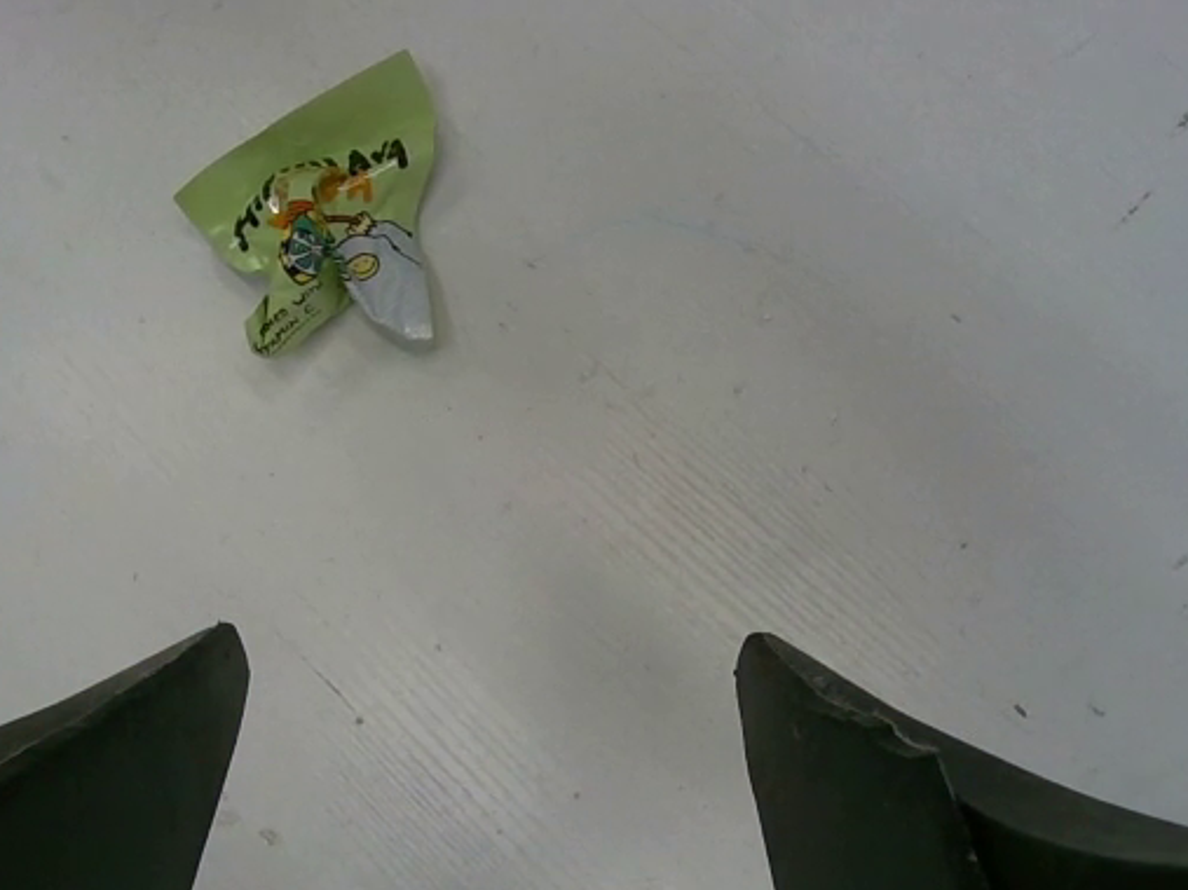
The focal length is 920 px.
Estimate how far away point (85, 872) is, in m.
0.098
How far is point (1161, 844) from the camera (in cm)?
6.6
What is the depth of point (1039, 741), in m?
0.267
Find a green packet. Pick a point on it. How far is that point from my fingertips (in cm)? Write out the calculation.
Where the fingertips would meet: at (488, 654), depth: about 14.9 cm
Green packet: at (305, 204), depth: about 26.7 cm
Ahead = object depth - fingertip depth = 26.7 - 14.9 = 11.8 cm
Right of the fingertips: about -5.9 cm
Down from the fingertips: about -11.8 cm
Straight-line distance = sqrt(ahead^2 + right^2 + down^2) = sqrt(11.8^2 + (-5.9)^2 + (-11.8)^2) = 17.7 cm
